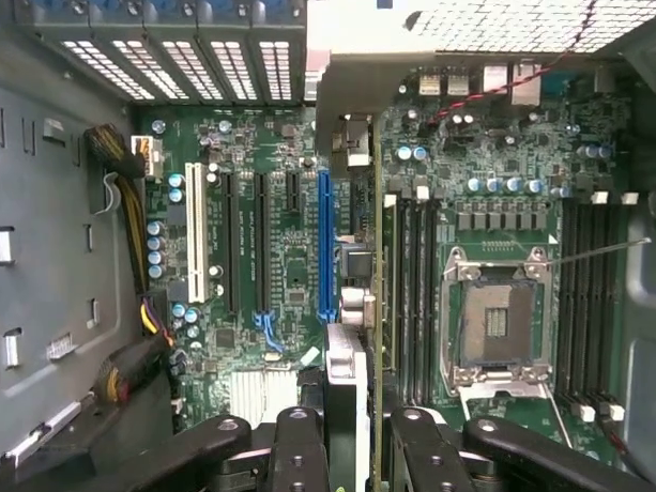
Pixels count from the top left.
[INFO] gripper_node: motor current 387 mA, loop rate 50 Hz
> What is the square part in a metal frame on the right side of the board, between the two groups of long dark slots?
It is the processor socket.
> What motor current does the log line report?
The log line reports a motor current of 387 mA.
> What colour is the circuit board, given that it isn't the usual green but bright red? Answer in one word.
Green
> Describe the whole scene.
The view looks down into an open metal computer case with a green motherboard inside. The board has expansion slots, memory slots and a processor socket in a metal frame. Black gripper parts reach in from the bottom of the picture, and a thin board seen edge-on runs down the middle.
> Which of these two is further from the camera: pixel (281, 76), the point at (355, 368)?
Pixel (281, 76)
